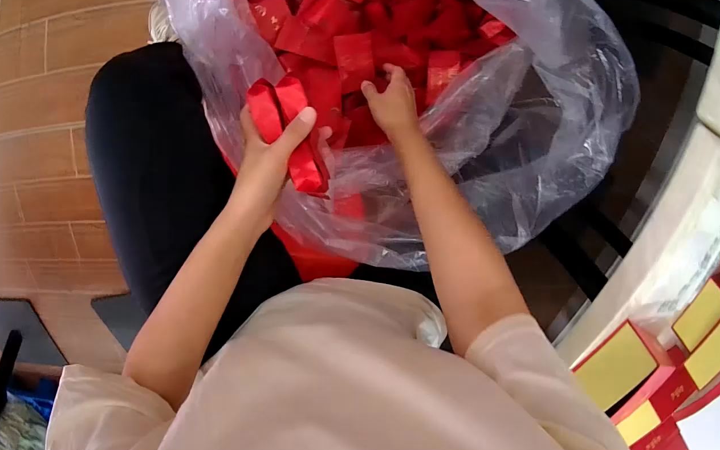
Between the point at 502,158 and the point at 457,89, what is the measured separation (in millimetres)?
134

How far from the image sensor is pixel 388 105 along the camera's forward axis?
0.426 m

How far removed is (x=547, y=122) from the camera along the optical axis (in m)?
0.424

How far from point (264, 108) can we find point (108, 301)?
1038mm

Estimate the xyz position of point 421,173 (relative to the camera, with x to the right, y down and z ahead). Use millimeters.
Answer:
(67, -57, 380)

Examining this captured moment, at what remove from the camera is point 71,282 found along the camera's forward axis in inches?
33.14

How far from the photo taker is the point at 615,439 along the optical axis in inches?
5.91

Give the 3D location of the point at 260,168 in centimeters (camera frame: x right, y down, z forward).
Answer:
(-8.8, -5.1, 30.0)

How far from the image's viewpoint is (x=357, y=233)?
444mm

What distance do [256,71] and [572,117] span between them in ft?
1.322

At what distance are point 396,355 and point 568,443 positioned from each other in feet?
0.490

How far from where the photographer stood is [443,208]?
0.353 metres

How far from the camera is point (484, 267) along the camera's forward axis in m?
0.311

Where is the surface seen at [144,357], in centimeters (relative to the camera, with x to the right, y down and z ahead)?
(-19.8, 11.5, 26.0)

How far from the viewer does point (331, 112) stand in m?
0.513

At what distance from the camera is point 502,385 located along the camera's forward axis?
0.215 metres
